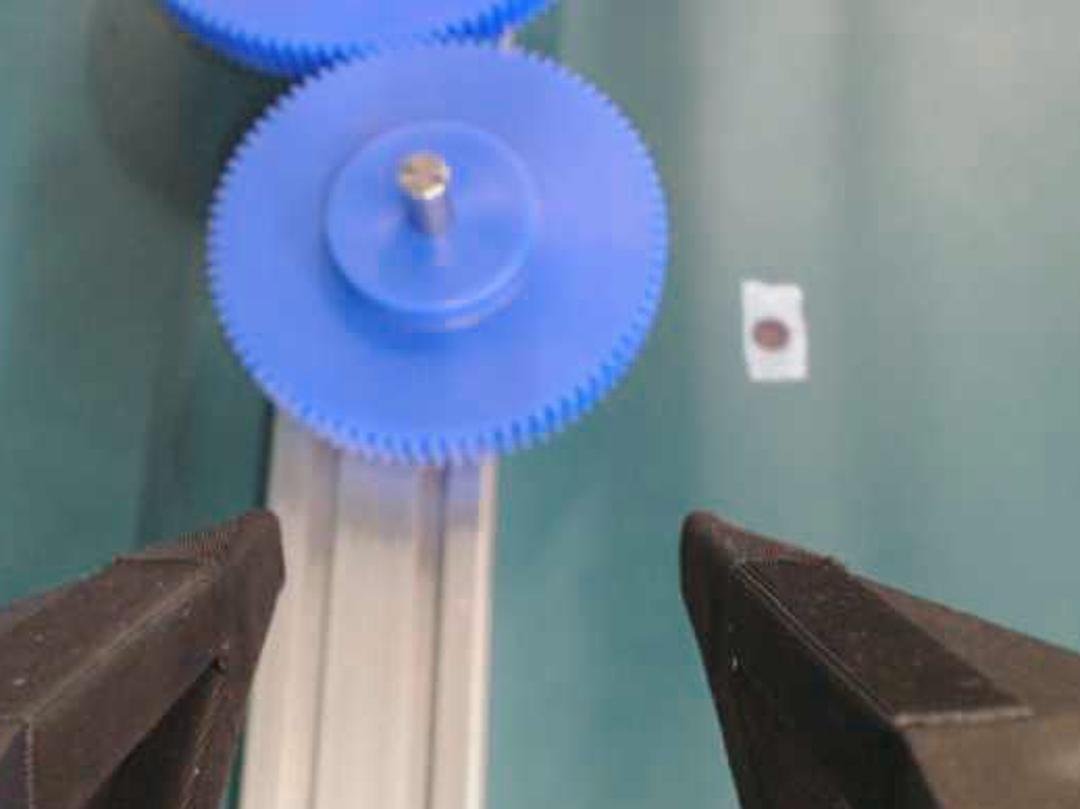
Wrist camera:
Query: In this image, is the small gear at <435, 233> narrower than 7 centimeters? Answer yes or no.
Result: no
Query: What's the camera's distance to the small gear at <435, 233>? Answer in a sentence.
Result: The distance between the lens and the small gear at <435, 233> is 33.8 centimeters.
